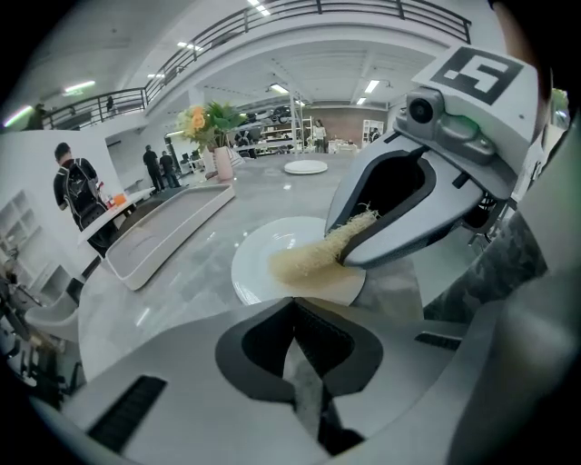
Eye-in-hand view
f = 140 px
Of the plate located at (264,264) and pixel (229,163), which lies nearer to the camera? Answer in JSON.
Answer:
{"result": "plate located at (264,264)"}
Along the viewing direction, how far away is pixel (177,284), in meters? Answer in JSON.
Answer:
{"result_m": 0.144}
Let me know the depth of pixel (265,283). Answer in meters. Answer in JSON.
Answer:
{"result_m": 0.137}
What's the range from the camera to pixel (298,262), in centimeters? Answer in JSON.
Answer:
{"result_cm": 8.4}
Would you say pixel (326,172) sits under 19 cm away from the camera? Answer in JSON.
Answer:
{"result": false}
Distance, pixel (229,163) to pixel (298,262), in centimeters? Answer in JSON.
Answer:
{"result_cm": 53.8}
